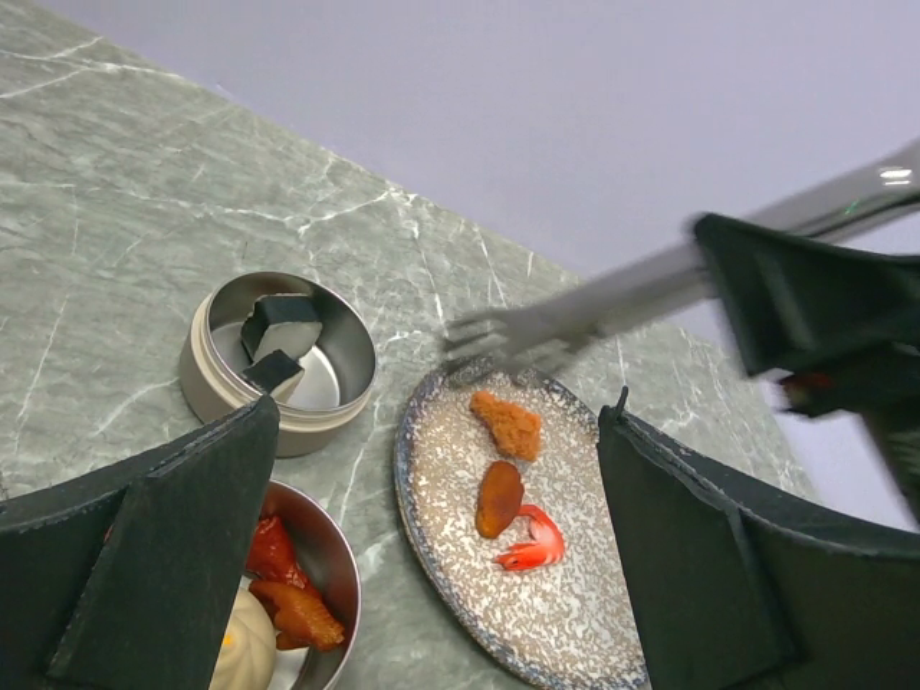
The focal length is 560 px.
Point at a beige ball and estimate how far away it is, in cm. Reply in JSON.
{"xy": [246, 646], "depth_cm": 23.8}
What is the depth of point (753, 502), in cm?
8.3
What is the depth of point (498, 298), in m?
0.62
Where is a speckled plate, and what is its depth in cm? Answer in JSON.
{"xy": [575, 631], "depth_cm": 38.8}
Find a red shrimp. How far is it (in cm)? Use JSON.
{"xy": [539, 538], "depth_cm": 41.1}
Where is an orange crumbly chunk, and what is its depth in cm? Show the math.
Position in the image: (506, 424)
Edges: (473, 413), (540, 442)
Apparent span = √((540 - 473)² + (442 - 413)²) = 73 px
True span ≈ 6.0 cm
Depth = focal length × true span / apparent span = 560 × 6.0 / 73 = 46.0 cm
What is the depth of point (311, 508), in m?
0.28
